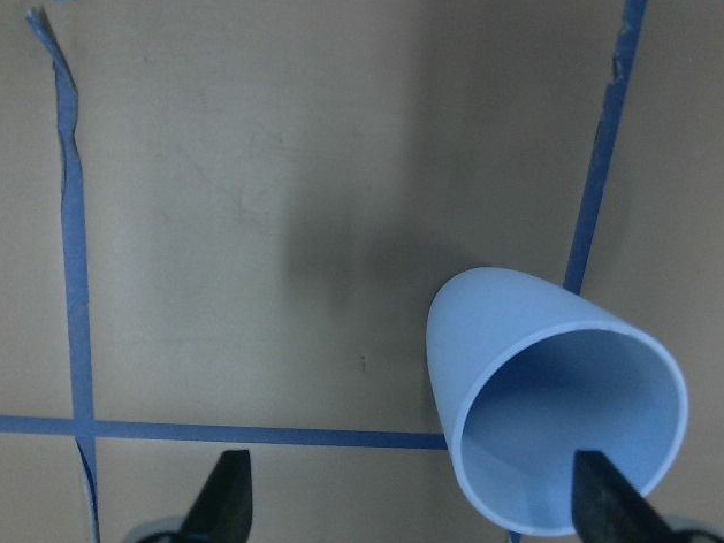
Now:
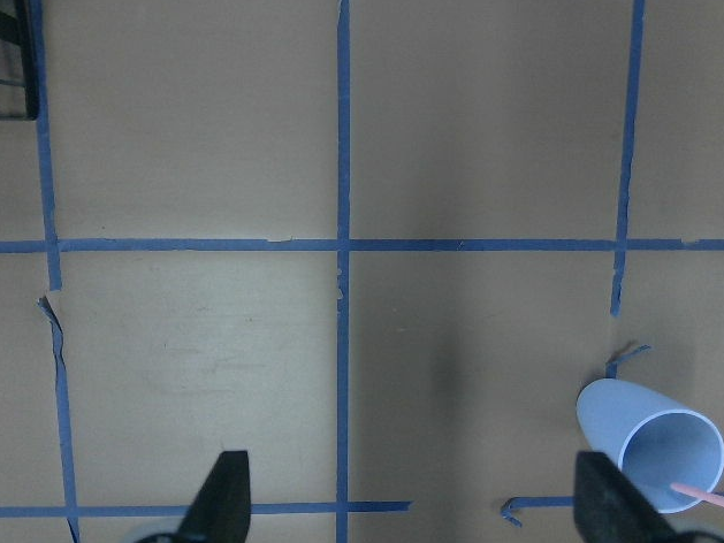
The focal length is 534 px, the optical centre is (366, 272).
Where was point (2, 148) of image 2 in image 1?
out of view
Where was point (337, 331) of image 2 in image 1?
[595, 150]
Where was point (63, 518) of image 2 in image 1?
[72, 437]
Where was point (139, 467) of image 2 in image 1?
[210, 362]
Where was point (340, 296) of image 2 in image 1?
[615, 81]
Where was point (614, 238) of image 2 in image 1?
out of view
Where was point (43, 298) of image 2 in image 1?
[39, 11]
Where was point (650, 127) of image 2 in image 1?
out of view
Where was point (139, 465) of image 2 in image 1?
[211, 358]
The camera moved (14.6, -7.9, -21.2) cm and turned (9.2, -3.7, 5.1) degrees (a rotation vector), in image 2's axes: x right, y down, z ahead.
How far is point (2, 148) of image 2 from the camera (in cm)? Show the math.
In image 1: out of view, so can't triangulate
Depth by eye ≈ 43.0 cm
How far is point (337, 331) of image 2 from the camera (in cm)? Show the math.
In image 1: (595, 150)
Lens distortion: small
Corrected for the turn = (595, 150) rotated by (-9.2, 3.7, -5.1) degrees = (622, 214)
Parallax in x = 622 - 337 = 285 px
Pixels from centre = 622 - 366 = 256 px
Depth = (focal length · move right - pixels from centre · move ahead) / parallax = (534 · 14.6 - 256 · (-21.2)) / 285 = (7796.4 - (-5427.2)) / 285 = 13223.6 / 285 = 46.4 cm
